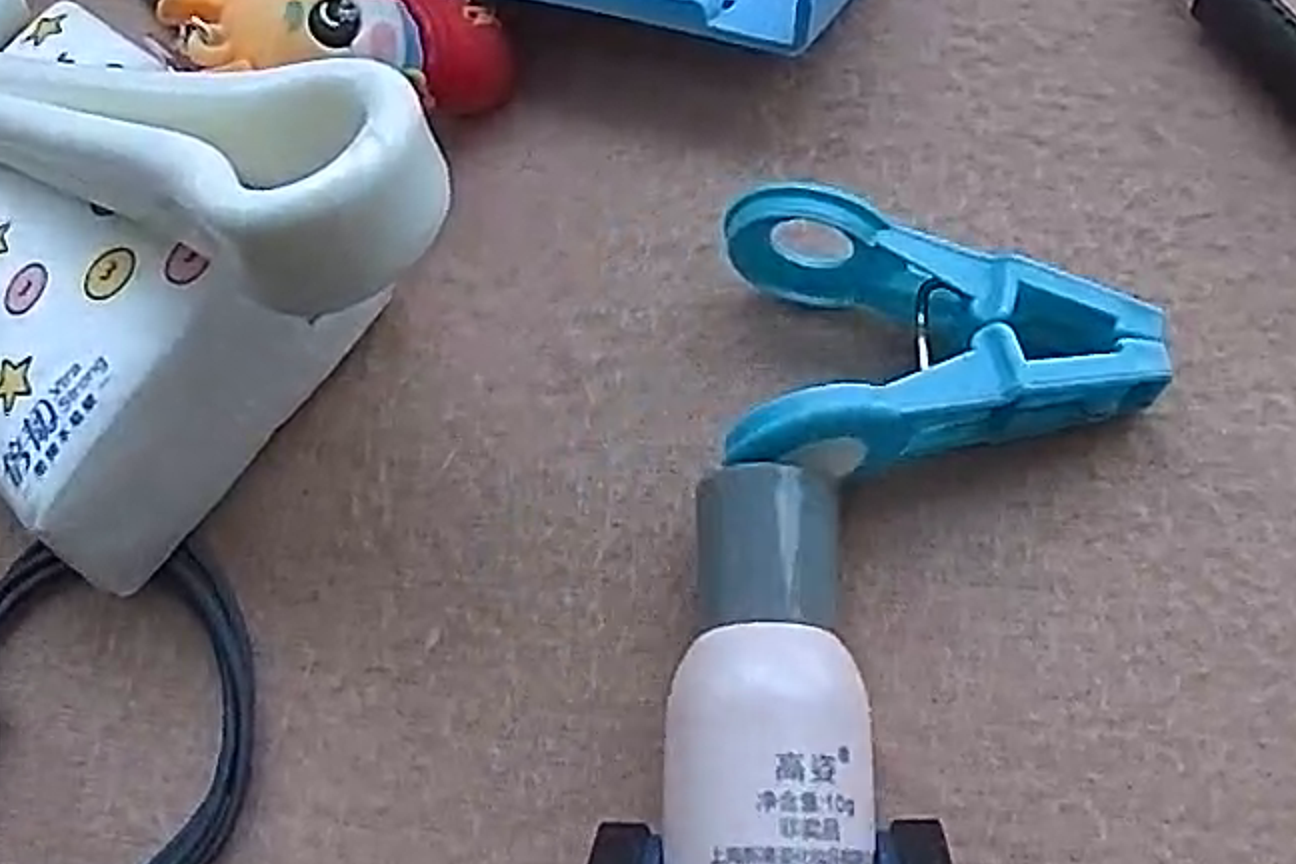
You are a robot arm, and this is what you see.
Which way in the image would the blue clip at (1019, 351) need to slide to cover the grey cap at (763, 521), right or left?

left

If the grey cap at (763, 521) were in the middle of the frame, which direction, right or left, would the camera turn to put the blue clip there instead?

right

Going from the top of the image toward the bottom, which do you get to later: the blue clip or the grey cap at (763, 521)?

the grey cap

